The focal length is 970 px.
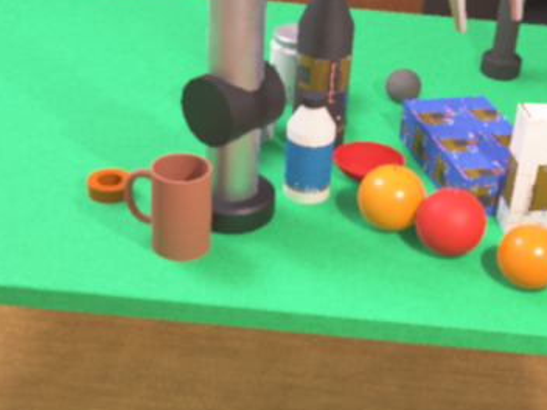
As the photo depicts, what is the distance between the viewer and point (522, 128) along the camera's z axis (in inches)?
44.39

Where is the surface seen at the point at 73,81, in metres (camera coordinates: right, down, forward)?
(-0.309, -0.192, 1.508)

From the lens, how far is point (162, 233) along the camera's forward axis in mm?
1100

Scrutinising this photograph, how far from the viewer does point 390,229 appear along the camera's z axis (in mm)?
1167

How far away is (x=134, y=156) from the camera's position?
131.8 centimetres

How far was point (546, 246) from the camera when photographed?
3.478ft

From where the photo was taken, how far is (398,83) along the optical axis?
1.464 metres

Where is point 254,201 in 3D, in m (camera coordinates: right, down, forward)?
(-0.023, -0.005, 1.167)

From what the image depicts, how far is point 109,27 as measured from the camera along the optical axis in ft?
5.595

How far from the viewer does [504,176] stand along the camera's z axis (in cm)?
120.3

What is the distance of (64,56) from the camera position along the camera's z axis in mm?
1587
